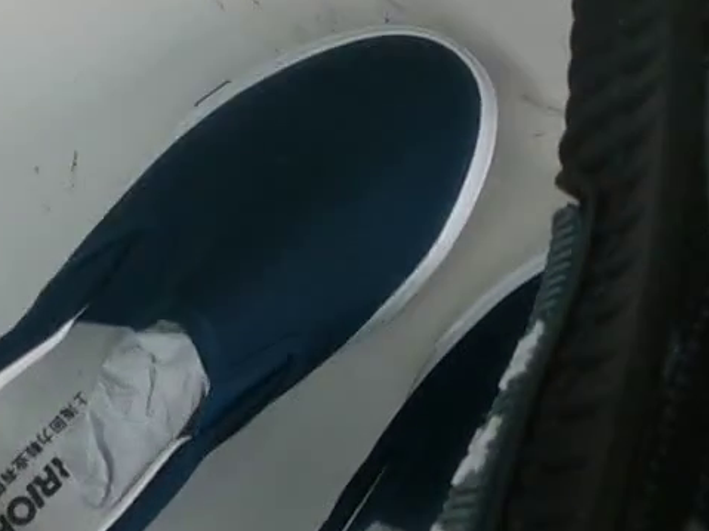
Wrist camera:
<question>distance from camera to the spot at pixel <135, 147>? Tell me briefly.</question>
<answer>About 0.457m.</answer>
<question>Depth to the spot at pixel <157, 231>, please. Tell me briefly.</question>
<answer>Maybe 0.396m.</answer>
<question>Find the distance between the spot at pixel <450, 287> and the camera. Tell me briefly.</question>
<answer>Roughly 0.463m.</answer>
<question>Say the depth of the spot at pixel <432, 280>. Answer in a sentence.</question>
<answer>I'd estimate 0.463m.</answer>
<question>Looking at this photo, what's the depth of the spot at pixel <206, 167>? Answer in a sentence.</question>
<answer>It's 0.410m away.</answer>
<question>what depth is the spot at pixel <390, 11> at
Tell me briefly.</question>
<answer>0.482m from the camera.</answer>
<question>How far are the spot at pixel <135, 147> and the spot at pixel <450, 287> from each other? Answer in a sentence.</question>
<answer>My estimate is 0.118m.</answer>
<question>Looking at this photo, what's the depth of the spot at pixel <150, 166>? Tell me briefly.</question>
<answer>0.429m or so.</answer>
